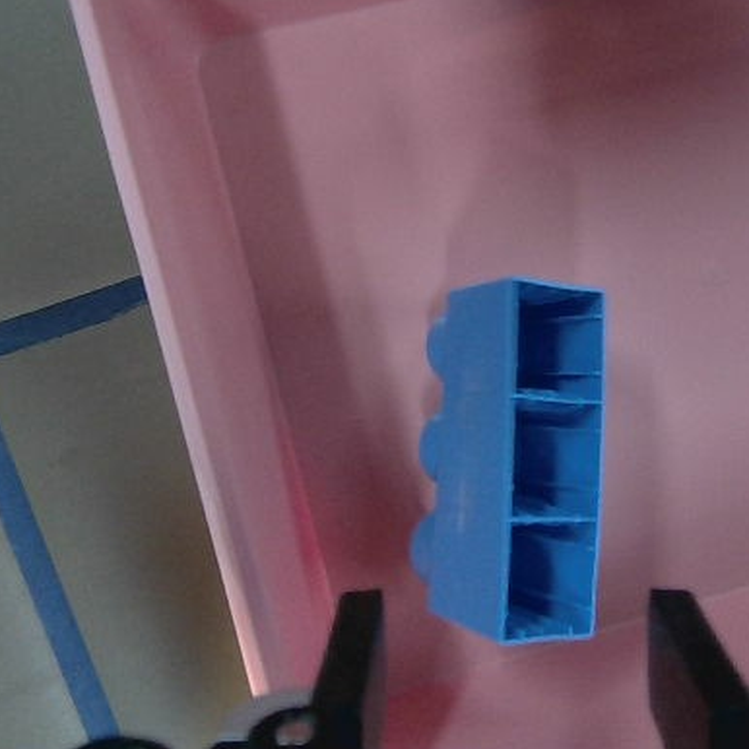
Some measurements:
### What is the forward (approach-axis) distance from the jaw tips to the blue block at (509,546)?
8.1 cm

